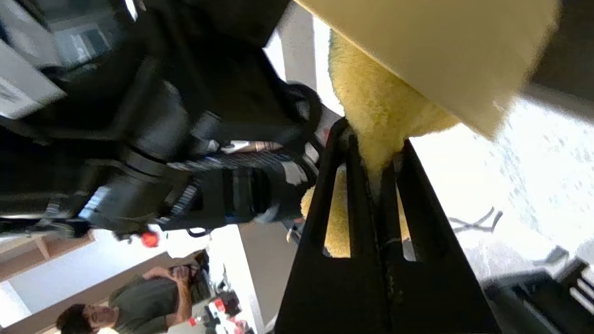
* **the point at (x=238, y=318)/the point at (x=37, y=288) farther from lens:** The point at (x=37, y=288)
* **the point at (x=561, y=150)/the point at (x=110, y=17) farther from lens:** The point at (x=110, y=17)
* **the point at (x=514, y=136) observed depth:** 28.1cm
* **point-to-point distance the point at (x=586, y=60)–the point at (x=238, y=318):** 168.6cm
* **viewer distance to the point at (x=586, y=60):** 28.5cm
